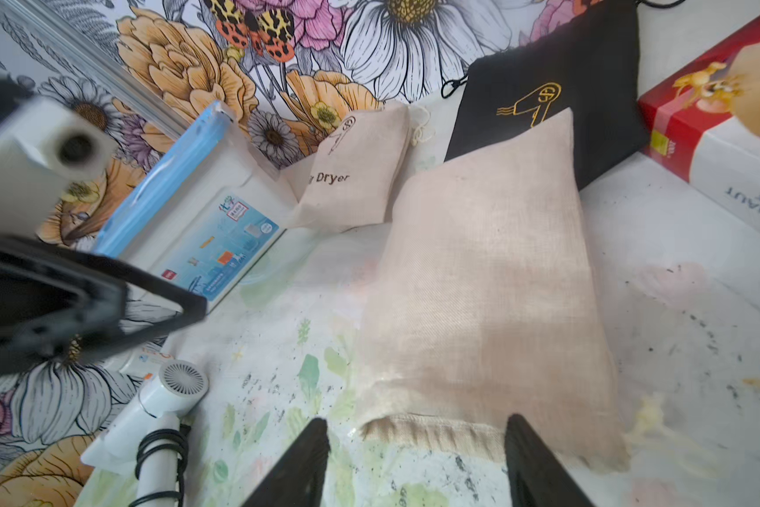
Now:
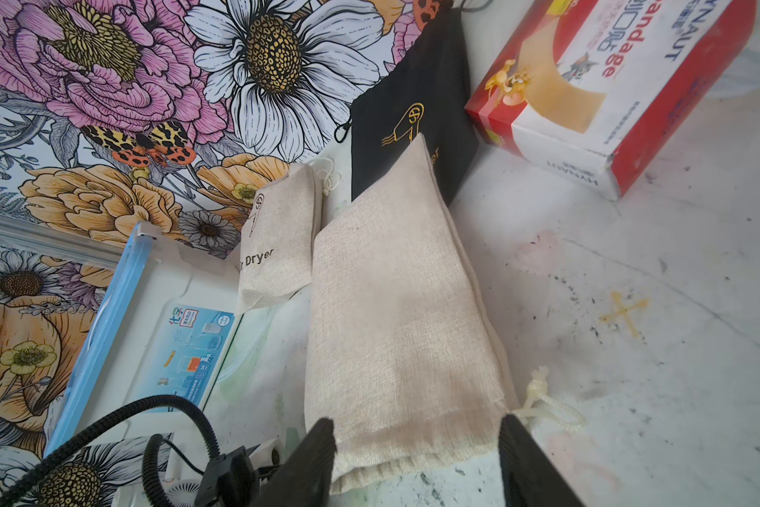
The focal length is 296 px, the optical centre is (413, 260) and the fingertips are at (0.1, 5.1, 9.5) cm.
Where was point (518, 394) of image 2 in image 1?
[623, 417]
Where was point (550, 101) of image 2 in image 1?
out of view
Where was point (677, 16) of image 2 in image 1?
out of view
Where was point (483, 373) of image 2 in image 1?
[589, 378]
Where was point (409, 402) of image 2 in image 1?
[495, 369]
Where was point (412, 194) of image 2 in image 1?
[544, 164]
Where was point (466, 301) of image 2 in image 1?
[586, 294]
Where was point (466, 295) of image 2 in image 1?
[588, 288]
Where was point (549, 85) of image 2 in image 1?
out of view
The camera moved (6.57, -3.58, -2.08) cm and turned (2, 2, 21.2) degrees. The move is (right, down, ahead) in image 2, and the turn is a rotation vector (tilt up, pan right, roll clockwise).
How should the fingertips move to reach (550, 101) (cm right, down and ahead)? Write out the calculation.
Match in image 1: out of view, so can't triangulate
Depth ≈ 20.2 cm
Right of the camera ≈ 9.4 cm
Down from the camera ≈ -10.2 cm
From the fingertips = (right, down, depth) - fingertips = (9.4, -10.2, 20.2) - (0.1, 5.1, 9.5) = (9.3, -15.3, 10.7) cm
Between the fingers? no
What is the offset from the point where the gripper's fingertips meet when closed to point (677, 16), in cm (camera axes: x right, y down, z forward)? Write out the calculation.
Match in image 1: out of view, so can't triangulate
Depth ≈ 16.3 cm
Right of the camera ≈ 14.5 cm
Down from the camera ≈ -12.6 cm
From the fingertips = (right, down, depth) - fingertips = (14.5, -12.6, 16.3) - (0.1, 5.1, 9.5) = (14.4, -17.7, 6.8) cm
Between the fingers? no
